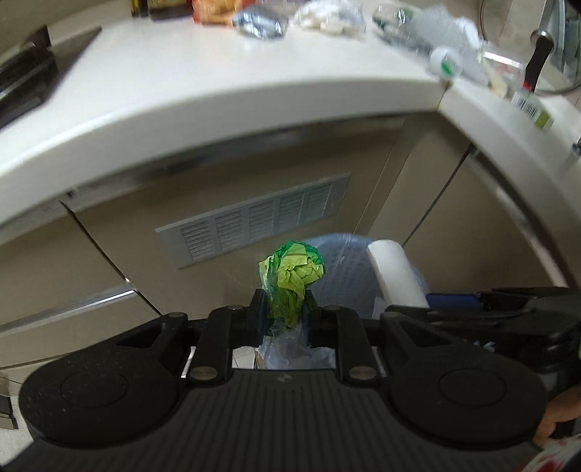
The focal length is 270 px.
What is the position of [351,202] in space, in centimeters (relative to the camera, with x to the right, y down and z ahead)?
(9.5, -3.9, 37.2)

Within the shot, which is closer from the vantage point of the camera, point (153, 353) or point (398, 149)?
point (153, 353)

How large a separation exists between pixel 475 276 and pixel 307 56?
12.63 inches

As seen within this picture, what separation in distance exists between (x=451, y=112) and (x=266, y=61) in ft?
0.642

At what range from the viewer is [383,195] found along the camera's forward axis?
1.318 feet

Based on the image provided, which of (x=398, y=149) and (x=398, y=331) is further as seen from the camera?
(x=398, y=149)

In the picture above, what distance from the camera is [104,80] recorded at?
16.9 centimetres

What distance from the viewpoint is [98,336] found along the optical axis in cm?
36.0

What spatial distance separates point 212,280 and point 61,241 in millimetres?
220

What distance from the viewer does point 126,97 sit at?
147mm

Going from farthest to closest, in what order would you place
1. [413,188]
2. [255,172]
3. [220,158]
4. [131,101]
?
1. [413,188]
2. [255,172]
3. [220,158]
4. [131,101]

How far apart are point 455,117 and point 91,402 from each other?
33.0cm

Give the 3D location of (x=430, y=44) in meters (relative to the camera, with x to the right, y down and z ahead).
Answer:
(0.169, -0.215, 0.223)

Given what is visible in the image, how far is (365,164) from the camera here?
0.313 meters

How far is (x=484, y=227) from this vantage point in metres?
0.255

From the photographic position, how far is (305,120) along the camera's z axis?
192 mm

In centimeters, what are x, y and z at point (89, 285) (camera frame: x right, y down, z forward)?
(-22.9, 6.5, 25.5)

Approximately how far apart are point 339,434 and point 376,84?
226 mm

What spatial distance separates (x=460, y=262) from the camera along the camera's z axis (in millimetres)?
304

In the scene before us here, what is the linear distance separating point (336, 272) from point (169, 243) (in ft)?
0.871

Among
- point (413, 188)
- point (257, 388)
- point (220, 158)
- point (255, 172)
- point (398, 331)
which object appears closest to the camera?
point (257, 388)

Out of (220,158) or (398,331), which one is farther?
(220,158)

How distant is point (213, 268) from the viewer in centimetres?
34.8
